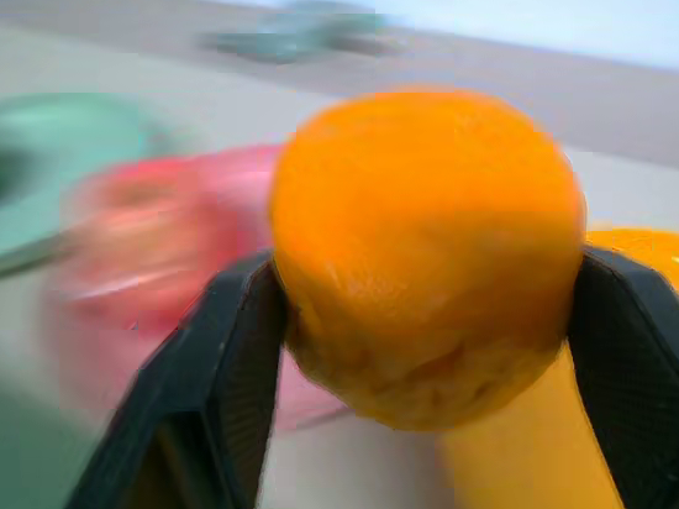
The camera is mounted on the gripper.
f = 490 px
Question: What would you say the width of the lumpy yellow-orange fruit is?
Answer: Approx. 5.1 centimeters

